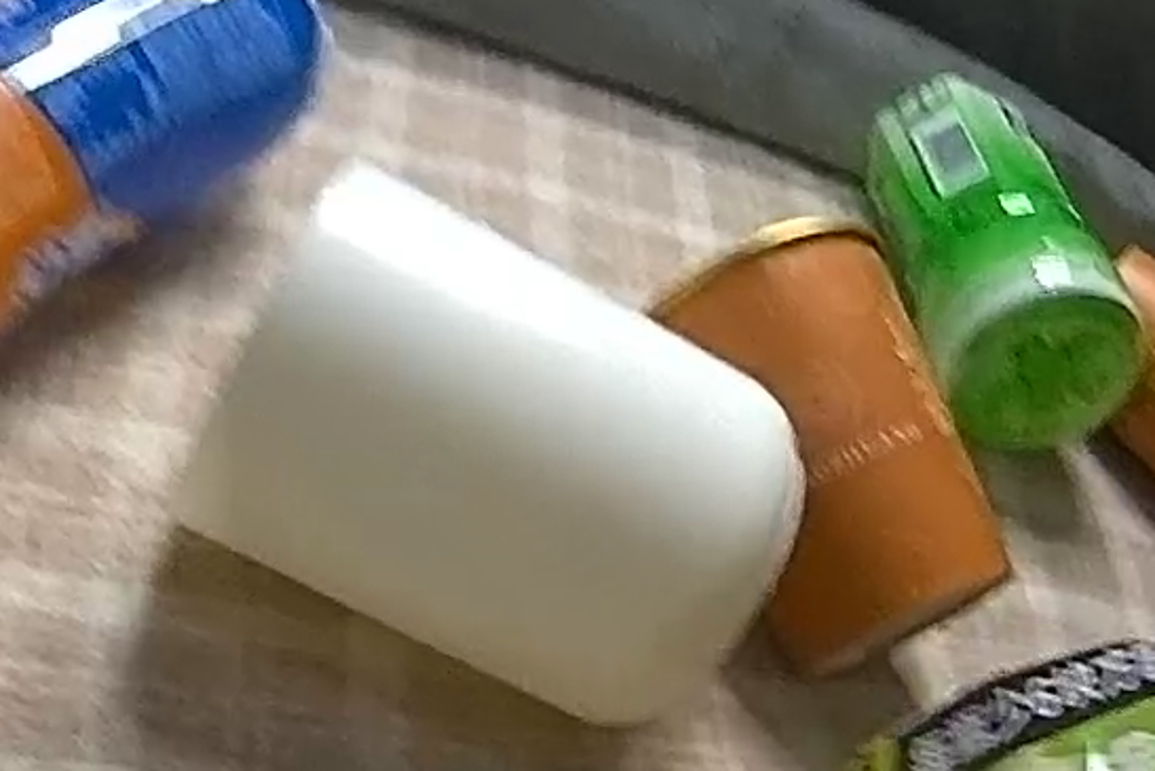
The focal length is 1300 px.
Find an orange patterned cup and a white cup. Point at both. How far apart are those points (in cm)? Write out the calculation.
Orange patterned cup: at (851, 444), depth ≈ 25.3 cm
White cup: at (493, 444), depth ≈ 20.0 cm
Difference in the image plane ≈ 7.1 cm
Depth difference = 25.3 - 20.0 = 5.3 cm
Straight-line distance = sqrt(difference in the image plane^2 + depth difference^2) = sqrt(7.1^2 + 5.3^2) = 8.9 cm
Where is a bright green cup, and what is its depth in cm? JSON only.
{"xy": [995, 250], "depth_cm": 34.5}
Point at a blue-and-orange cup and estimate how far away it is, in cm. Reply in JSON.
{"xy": [28, 146], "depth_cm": 20.7}
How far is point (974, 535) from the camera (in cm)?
25.4
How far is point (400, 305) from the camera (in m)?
0.199
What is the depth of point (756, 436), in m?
0.217
